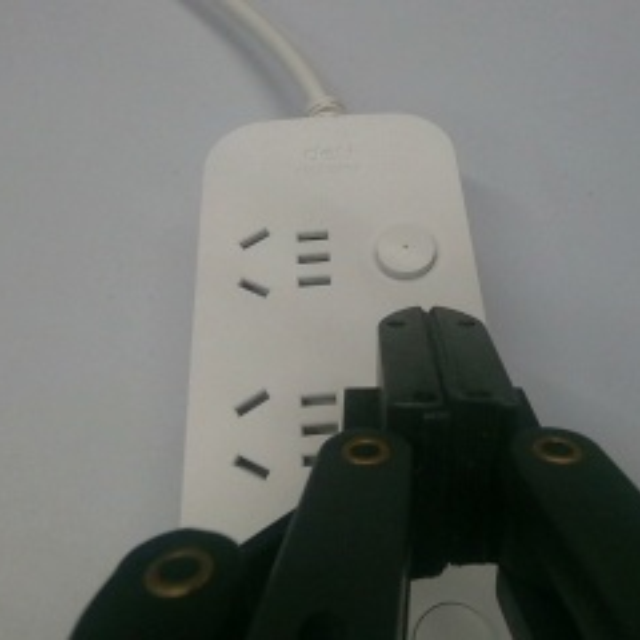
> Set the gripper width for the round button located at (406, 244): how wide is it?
Just about 1.4 cm.
